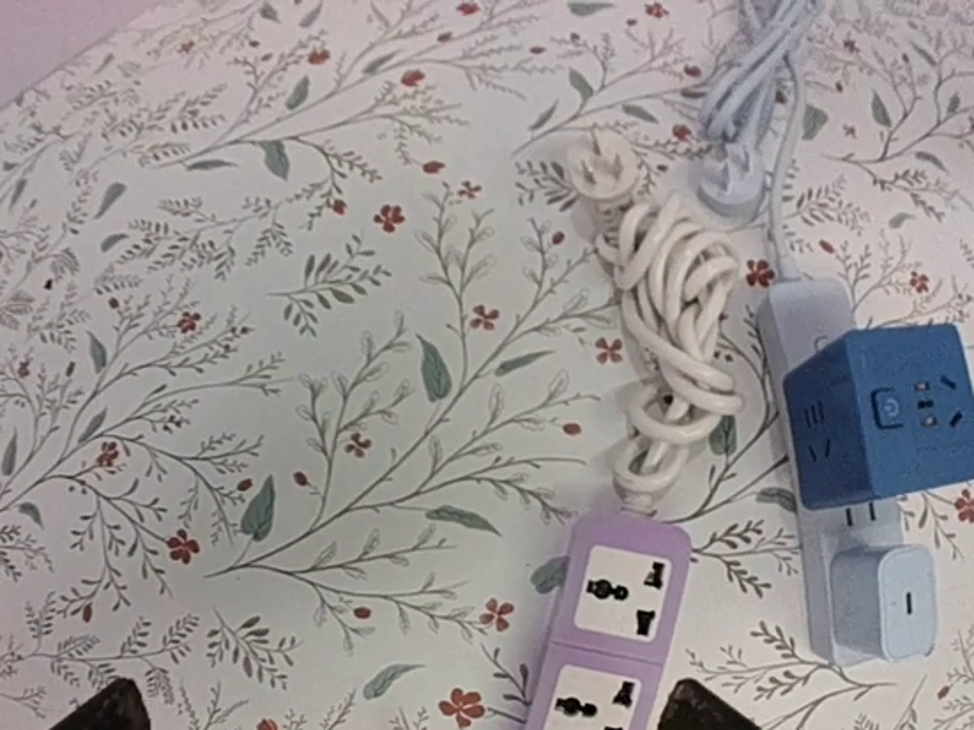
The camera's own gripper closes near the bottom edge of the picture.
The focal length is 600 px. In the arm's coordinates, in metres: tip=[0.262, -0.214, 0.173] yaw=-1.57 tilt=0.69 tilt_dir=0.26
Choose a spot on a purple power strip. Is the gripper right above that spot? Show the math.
Purple power strip: at (626, 575)
Where the gripper would land: (483, 619)
Error right in the image ≈ 0.059 m
Error up in the image ≈ 0.020 m
Image right, in the arm's axes = (cos(yaw), sin(yaw)) = (cos(-1.57), sin(-1.57)) = (0.001, -1.000)
Image up, in the arm's axes = (-sin(yaw), cos(yaw)) = (1.000, 0.001)
Move = error right × image right + error up × image up = 0.059 × (0.001, -1.000) + 0.020 × (1.000, 0.001) = (0.020, -0.059) m
Goal = tip + move = (0.262, -0.214) + (0.020, -0.059) = (0.282, -0.273) m
Distance to move = √(0.020² + (-0.059)²) = 0.062 m
Lined up (within 0.02 m)? 0.062 ≥ 0.02, so no
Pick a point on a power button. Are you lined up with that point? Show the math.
Power button: at (886, 405)
Where the gripper would land: (483, 619)
Error right in the image ≈ 0.148 m
Error up in the image ≈ 0.071 m
Image right, in the arm's axes = (cos(yaw), sin(yaw)) = (cos(-1.57), sin(-1.57)) = (0.001, -1.000)
Image up, in the arm's axes = (-sin(yaw), cos(yaw)) = (1.000, 0.001)
Move = error right × image right + error up × image up = 0.148 × (0.001, -1.000) + 0.071 × (1.000, 0.001) = (0.071, -0.148) m
Goal = tip + move = (0.262, -0.214) + (0.071, -0.148) = (0.333, -0.362) m
Distance to move = √(0.071² + (-0.148)²) = 0.164 m
Lined up (within 0.02 m)? 0.164 ≥ 0.02, so no
